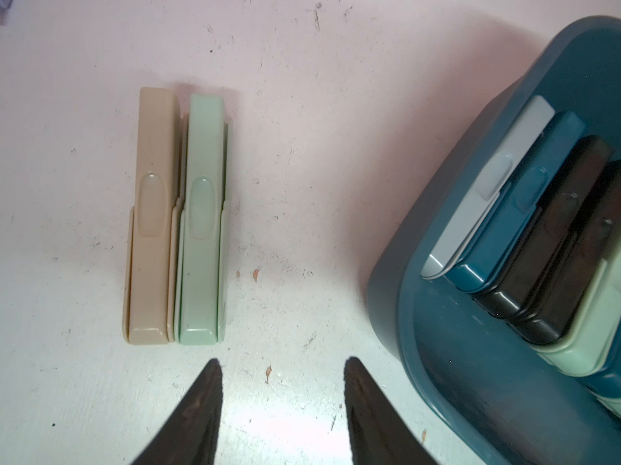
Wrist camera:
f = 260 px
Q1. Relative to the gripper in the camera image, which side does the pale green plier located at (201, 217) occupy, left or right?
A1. left

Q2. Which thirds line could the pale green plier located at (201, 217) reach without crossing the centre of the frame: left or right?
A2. left

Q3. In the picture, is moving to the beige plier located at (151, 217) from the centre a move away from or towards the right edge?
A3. away from

